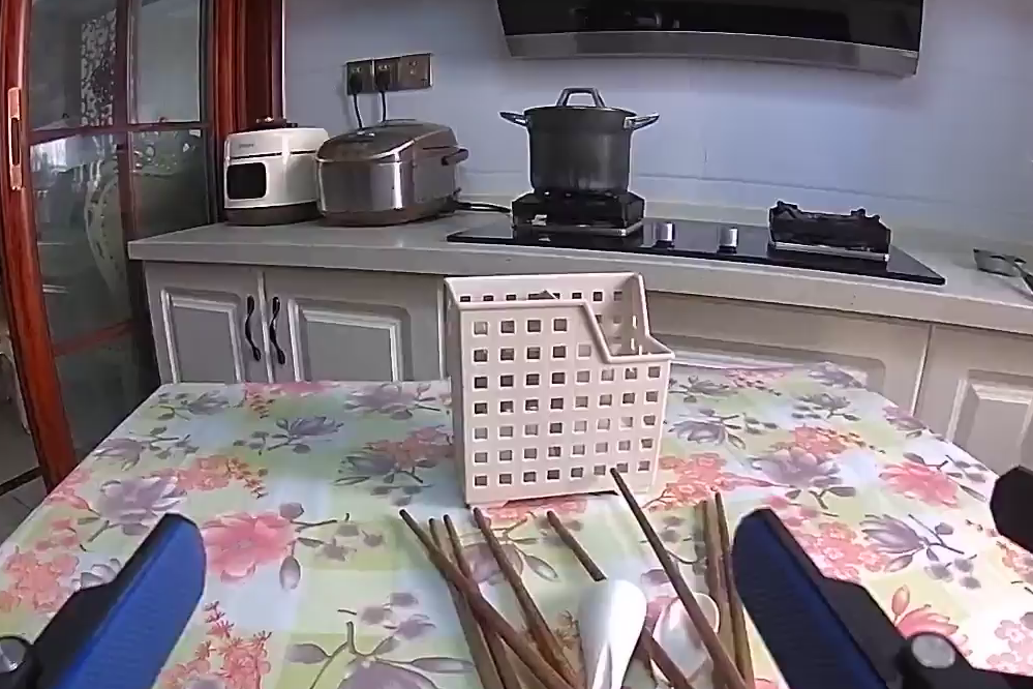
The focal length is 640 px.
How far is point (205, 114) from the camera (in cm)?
163.2
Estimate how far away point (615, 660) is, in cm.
27.2
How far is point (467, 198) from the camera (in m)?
1.561
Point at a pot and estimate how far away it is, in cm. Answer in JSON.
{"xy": [578, 147], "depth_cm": 107.5}
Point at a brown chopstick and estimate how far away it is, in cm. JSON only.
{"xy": [504, 665], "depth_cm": 28.6}
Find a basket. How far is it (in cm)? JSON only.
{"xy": [555, 362], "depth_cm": 41.0}
